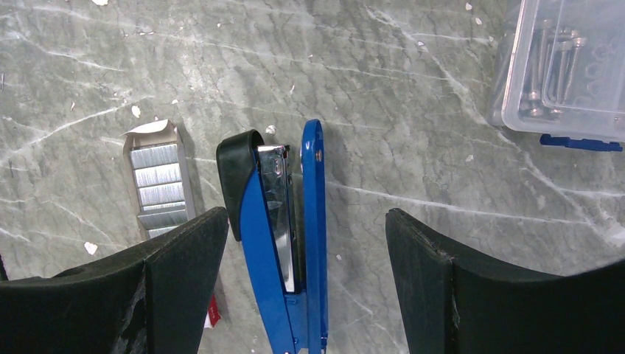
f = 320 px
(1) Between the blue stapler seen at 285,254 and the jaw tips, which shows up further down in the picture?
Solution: the blue stapler seen at 285,254
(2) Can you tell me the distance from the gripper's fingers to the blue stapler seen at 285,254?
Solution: around 58 millimetres
